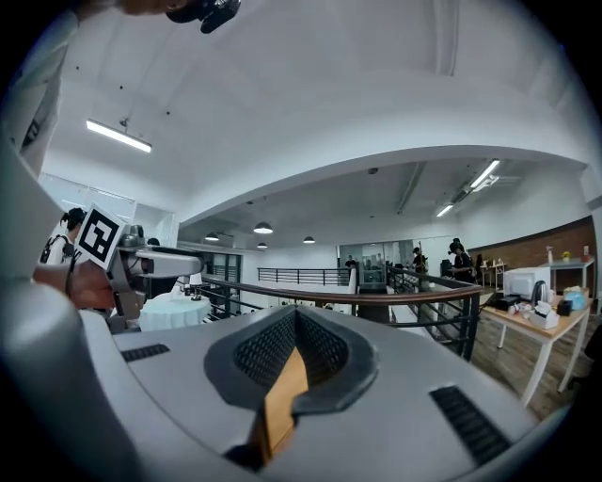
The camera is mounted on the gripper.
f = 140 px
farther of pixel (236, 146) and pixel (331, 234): pixel (331, 234)
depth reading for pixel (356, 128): 120 cm
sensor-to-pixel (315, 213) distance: 572 cm
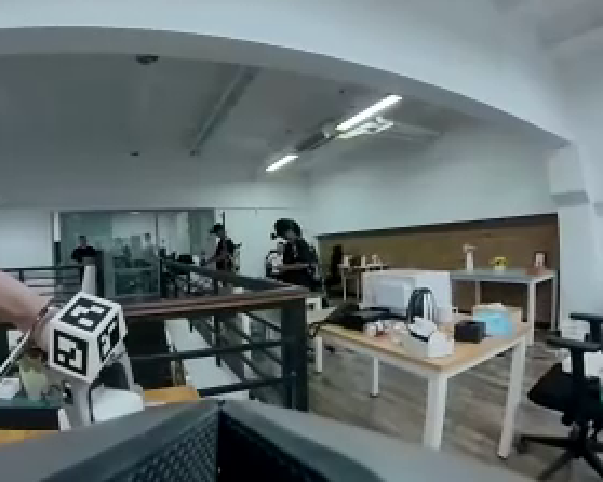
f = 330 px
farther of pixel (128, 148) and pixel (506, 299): pixel (128, 148)
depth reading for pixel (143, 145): 524 cm
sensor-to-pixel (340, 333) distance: 170 cm
